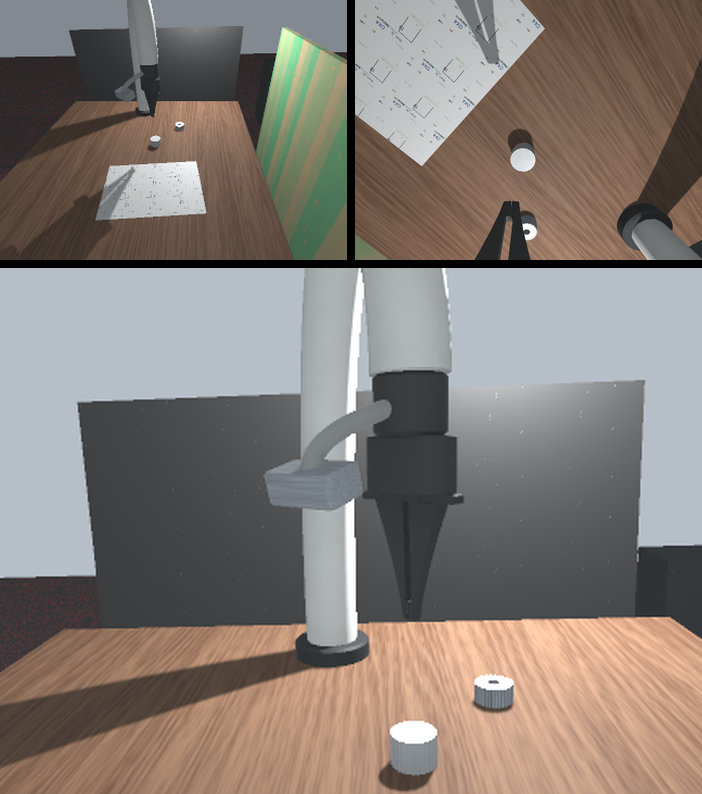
The segment joining the gear at (530, 225) and point (380, 43) has a length of 36.9 centimeters.
The range from the camera to the cap at (523, 157) is 21.4 centimeters.
The direct distance between point (449, 28) and the cap at (523, 157) works out to 21.3 centimeters.
Of the gear at (530, 225) and point (478, 0), the one sitting further away is the gear at (530, 225).
Looking at point (479, 25) and point (465, 175), what sits nearer the lens is point (479, 25).
Measured from the camera, the closer of point (600, 241) and point (449, 28) is point (449, 28).
The estimated depth of point (601, 218) from the camera is 27.1 centimeters.
